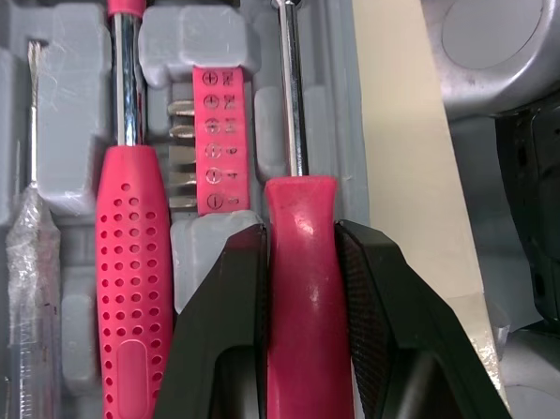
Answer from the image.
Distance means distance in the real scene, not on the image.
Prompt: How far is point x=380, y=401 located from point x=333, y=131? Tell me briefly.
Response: Approximately 7.9 cm.

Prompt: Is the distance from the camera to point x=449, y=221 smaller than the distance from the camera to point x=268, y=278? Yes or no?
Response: no

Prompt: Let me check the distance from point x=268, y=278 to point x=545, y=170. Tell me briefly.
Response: 21.6 cm or so.

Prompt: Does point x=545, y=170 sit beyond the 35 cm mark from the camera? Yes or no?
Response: no

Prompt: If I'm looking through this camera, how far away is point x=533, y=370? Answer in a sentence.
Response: That's 22.1 cm.

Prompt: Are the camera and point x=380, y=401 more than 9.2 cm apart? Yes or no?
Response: no

